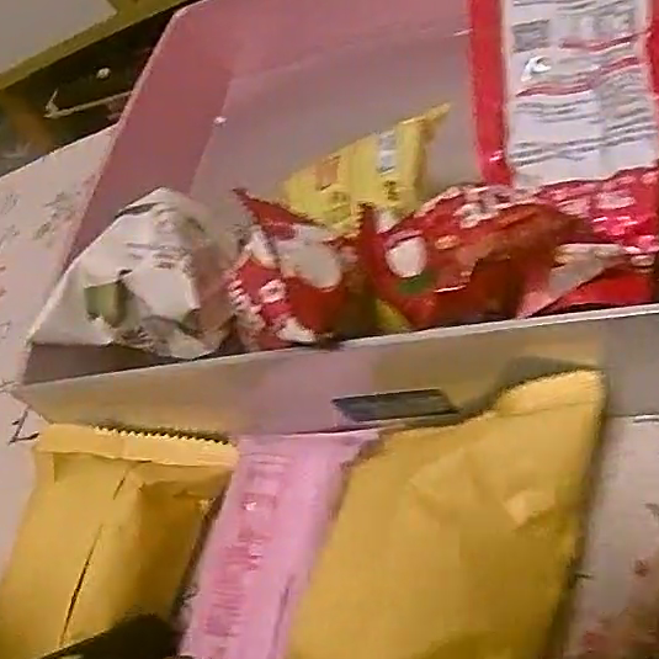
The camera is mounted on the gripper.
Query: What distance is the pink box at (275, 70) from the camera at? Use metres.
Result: About 0.374 metres
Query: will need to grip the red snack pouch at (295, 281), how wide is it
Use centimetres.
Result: About 3.3 centimetres
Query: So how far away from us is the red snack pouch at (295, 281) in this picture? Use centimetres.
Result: About 21.9 centimetres
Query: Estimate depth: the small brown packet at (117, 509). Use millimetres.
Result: About 243 millimetres
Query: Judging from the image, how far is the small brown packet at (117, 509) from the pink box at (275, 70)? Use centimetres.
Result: About 22.7 centimetres
